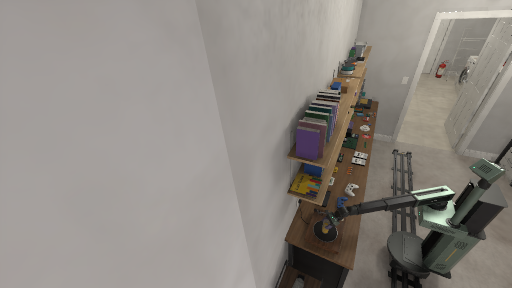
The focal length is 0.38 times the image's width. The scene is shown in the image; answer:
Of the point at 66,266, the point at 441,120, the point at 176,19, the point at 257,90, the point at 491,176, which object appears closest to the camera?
the point at 66,266

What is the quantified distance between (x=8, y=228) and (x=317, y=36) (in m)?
1.556

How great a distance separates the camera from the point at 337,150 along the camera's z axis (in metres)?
1.833

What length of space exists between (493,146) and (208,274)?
4798mm

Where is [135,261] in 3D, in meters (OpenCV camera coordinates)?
(-0.186, 0.181, 0.323)

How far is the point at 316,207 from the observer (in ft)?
6.754

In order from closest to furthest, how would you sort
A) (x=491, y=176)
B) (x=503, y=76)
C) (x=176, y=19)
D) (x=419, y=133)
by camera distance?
(x=176, y=19), (x=491, y=176), (x=503, y=76), (x=419, y=133)

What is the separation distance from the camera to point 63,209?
0.736 ft

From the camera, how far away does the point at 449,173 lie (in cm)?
328.8

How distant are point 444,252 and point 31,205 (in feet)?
8.662

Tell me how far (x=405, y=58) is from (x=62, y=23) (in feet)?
13.478

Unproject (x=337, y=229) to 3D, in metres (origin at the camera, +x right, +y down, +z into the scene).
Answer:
(0.701, 0.735, 1.798)

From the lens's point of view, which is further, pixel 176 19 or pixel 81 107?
pixel 176 19

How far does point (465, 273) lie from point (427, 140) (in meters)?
2.534

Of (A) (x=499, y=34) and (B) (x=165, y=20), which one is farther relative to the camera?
(A) (x=499, y=34)

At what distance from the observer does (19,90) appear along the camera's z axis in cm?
17.8

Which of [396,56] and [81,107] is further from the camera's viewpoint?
[396,56]

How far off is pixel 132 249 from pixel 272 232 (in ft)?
4.095

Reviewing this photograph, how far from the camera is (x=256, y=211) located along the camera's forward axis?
1078mm

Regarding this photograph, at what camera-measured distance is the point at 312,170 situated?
1.590 m

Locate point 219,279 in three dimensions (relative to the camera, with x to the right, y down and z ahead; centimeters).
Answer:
(-10.4, 38.5, 59.5)

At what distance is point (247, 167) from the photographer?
87.3 cm

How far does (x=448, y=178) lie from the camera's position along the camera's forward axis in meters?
3.210
